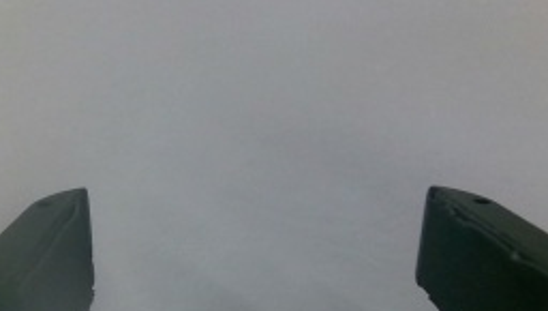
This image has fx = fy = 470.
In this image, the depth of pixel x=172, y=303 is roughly 0.127 meters.
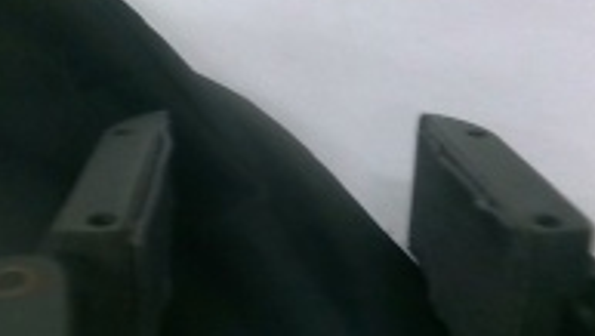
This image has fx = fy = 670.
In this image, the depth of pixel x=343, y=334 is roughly 0.106 meters.
